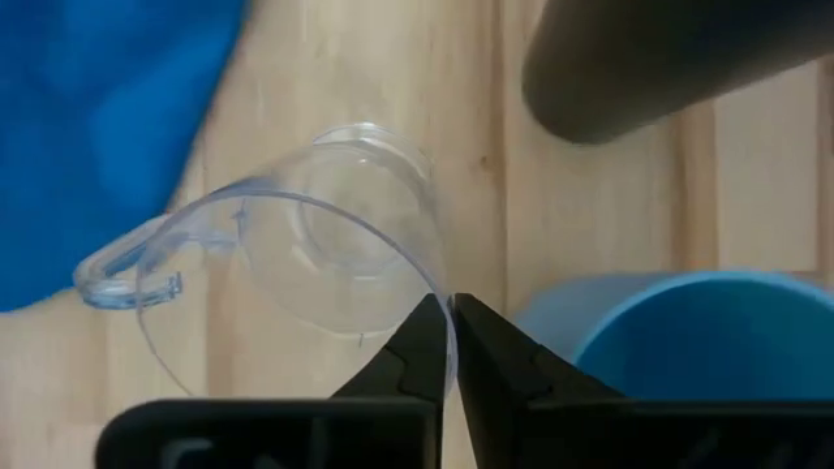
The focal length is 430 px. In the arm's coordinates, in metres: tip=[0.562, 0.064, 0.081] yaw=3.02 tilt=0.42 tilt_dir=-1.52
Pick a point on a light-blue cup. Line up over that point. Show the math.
Light-blue cup: at (748, 362)
Spot straight below the gripper: (453, 288)
Offset right in the picture ≈ 0.083 m
Offset up in the picture ≈ -0.016 m
Picture right, in the arm's axes = (cos(yaw), sin(yaw)) = (cos(3.02), sin(3.02)) = (-0.993, 0.121)
Picture up, in the arm's axes = (-sin(yaw), cos(yaw)) = (-0.121, -0.993)
Move = offset right × picture right + offset up × picture up = 0.083 × (-0.993, 0.121) + (-0.016) × (-0.121, -0.993) = (-0.080, 0.026) m
Target = tip + move = (0.562, 0.064) + (-0.080, 0.026) = (0.482, 0.090) m
Distance to move = √((-0.080)² + 0.026²) = 0.084 m
Already lined up (within 0.02 m)? 0.084 ≥ 0.02, so no
